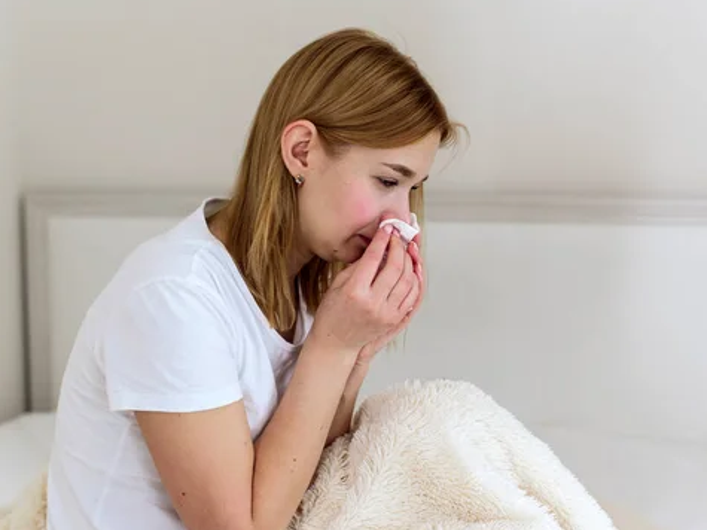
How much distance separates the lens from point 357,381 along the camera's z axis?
3.96 ft

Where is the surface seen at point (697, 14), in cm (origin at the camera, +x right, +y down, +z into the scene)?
(59, -43, 172)

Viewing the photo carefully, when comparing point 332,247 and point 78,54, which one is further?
point 78,54

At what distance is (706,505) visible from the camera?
1461 millimetres

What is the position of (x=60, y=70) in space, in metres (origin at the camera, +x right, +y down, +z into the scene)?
(-0.60, -0.40, 2.08)

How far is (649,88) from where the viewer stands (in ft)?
5.73

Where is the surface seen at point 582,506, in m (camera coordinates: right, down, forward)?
(0.24, 0.25, 1.06)

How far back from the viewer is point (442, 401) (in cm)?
109

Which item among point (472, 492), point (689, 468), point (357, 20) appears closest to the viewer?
point (472, 492)

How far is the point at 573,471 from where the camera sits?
156 centimetres

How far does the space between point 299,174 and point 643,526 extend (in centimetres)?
67

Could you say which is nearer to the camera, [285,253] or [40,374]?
[285,253]

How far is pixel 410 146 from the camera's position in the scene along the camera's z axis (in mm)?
1097

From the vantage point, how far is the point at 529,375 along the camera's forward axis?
1.80m

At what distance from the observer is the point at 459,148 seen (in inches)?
72.6

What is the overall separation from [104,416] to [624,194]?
1059 mm

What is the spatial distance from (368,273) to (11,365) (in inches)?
49.1

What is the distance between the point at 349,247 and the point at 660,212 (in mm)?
788

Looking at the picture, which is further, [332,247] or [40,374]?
[40,374]

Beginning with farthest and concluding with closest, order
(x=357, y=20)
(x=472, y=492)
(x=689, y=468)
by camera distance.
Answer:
1. (x=357, y=20)
2. (x=689, y=468)
3. (x=472, y=492)

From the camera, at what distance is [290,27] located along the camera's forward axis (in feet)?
6.36

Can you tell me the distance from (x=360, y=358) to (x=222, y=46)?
99 cm

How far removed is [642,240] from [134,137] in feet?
3.31
